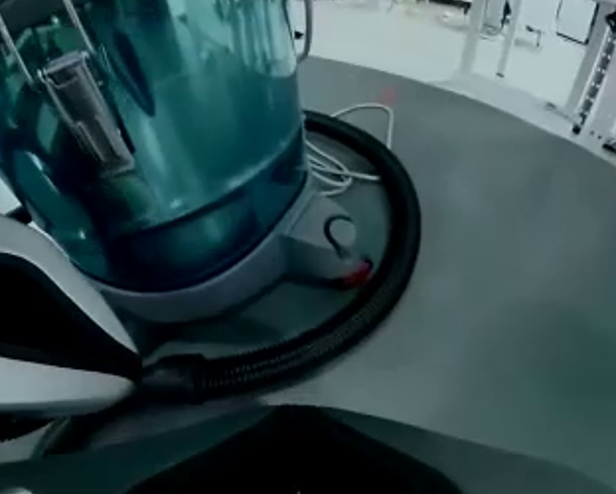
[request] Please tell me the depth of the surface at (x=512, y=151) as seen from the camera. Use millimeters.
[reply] 510 millimetres
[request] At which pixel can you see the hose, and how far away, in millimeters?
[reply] (x=403, y=230), 352 millimetres
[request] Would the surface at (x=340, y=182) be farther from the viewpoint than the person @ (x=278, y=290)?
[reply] This photo doesn't show any person.
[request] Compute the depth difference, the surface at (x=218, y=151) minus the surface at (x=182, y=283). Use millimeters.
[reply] -45 millimetres
